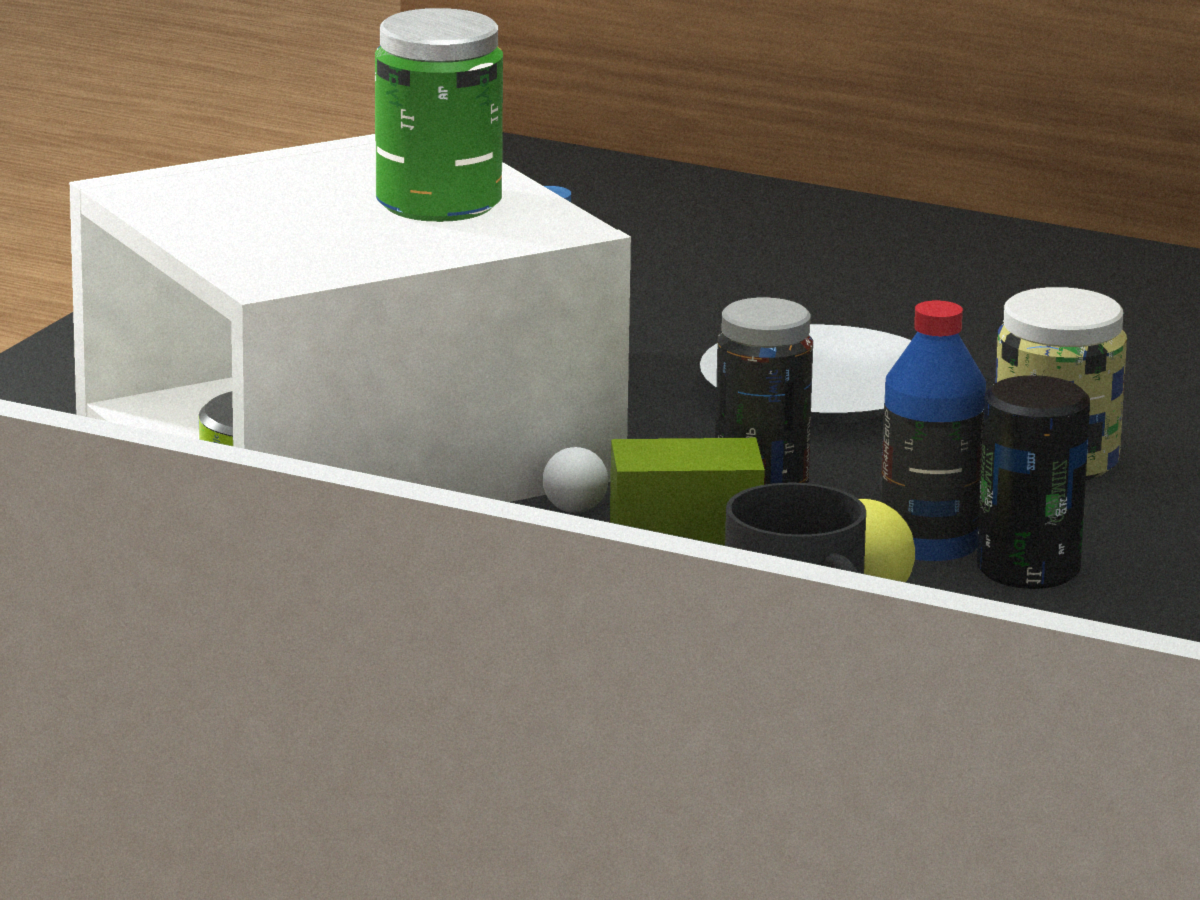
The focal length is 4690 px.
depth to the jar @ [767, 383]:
3.02 m
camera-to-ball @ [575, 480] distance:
3.04 m
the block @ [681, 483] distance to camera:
2.98 m
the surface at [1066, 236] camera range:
3.59 m
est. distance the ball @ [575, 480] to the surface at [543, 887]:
0.52 m
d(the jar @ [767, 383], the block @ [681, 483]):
0.10 m
